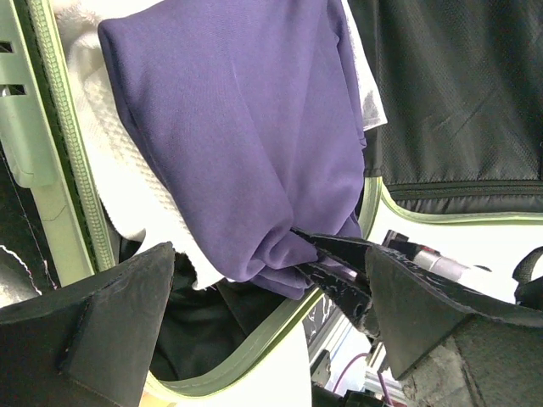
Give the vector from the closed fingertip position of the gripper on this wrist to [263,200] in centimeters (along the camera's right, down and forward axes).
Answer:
(-0.4, -2.3, 7.1)

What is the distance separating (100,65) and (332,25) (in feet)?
0.925

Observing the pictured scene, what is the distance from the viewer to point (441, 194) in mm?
488

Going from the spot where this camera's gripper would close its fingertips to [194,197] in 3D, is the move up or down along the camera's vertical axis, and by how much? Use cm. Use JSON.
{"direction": "up", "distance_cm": 2.4}

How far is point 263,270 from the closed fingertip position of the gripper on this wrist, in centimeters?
11.2

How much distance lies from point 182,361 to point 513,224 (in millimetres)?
473

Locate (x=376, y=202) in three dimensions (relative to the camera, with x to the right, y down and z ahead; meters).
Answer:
(0.146, -0.006, 0.466)

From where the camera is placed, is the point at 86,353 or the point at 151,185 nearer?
the point at 86,353

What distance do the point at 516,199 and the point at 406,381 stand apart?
47.7 centimetres

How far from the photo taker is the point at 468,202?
0.481 metres

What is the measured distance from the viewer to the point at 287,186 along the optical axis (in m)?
0.283

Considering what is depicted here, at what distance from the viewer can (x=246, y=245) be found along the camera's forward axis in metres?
0.222

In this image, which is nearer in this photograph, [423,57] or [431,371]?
[431,371]

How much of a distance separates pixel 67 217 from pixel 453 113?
475 millimetres

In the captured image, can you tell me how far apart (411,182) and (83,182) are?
460mm

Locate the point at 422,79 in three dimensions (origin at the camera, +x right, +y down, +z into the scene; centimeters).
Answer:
(20.4, -17.3, 44.6)

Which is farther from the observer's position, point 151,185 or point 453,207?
point 453,207

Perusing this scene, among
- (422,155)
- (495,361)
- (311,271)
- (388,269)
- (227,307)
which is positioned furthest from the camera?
(422,155)

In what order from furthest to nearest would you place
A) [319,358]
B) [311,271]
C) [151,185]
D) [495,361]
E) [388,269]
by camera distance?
[319,358] > [311,271] > [151,185] > [388,269] > [495,361]

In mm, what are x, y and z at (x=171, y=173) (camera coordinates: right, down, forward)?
(-57, -19, 186)

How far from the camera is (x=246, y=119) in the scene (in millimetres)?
208

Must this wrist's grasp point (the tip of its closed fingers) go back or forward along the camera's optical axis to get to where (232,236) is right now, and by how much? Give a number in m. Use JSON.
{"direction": "forward", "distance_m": 0.067}

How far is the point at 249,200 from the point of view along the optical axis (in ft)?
0.706

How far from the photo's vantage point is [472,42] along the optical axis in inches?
16.47

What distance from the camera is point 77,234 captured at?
14.2 cm

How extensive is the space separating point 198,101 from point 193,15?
0.159ft

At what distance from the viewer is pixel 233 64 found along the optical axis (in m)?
0.214
